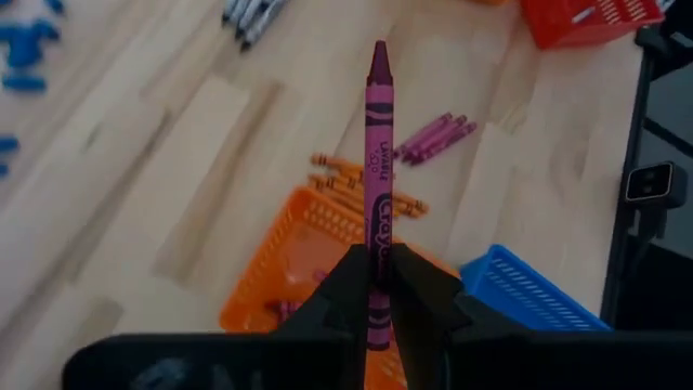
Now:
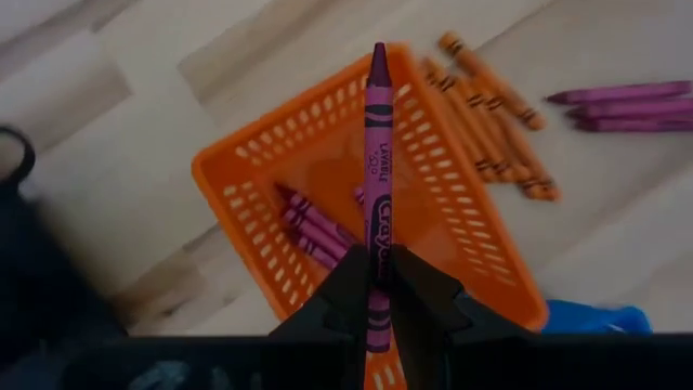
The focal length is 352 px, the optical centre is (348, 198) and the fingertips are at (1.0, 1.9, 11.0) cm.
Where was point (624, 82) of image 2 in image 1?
[420, 128]
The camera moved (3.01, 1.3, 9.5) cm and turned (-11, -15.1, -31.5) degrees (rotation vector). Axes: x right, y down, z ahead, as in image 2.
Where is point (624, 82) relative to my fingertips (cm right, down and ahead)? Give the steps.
In image 1: (420, 128)
Lens distortion: small
Without the rotation = (420, 128) rotated by (11, 15.1, 31.5) degrees = (578, 130)
Disparity in y = 130 - 82 = 48 px
Pixels from centre = 130 - 198 = -68 px
Depth = (focal length · move down - pixels from centre · move ahead) / disparity = (352 · 1.3 - (-68) · 9.5) / 48 = (457.6 - (-646)) / 48 = 1103.6 / 48 = 23.0 cm
Right of the camera ≈ 18.3 cm
Down from the camera ≈ -7.6 cm
From the fingertips = (right, down, depth) - fingertips = (18.3, -7.6, 23.0) - (1.0, 1.9, 11.0) = (17.3, -9.5, 12.0) cm
Would the fingertips close on that exact spot? no
